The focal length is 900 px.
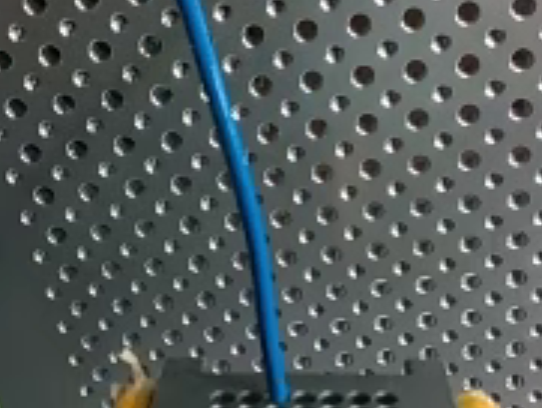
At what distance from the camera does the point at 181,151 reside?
37.6 centimetres

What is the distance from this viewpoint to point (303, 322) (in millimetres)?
415

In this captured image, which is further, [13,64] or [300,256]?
[300,256]

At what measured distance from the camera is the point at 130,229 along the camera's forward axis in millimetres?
396

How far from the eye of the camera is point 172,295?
41.2 centimetres

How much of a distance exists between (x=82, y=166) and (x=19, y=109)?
33 millimetres

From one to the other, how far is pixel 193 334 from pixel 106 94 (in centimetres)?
12.1

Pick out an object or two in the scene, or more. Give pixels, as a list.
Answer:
- blue cable (232, 151)

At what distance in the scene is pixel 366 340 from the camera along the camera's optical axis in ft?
1.380

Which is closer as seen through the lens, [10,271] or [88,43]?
[88,43]

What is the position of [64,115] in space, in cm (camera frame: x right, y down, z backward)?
(-8.3, -3.5, -37.1)

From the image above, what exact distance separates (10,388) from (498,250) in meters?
0.247

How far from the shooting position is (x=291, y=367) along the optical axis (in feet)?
1.407

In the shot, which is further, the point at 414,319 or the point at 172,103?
the point at 414,319

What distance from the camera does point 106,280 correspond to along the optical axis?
410 mm

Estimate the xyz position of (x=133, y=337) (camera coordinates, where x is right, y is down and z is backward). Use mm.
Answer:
(-65, 63, -426)

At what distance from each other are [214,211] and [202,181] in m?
0.015

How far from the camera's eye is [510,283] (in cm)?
39.7
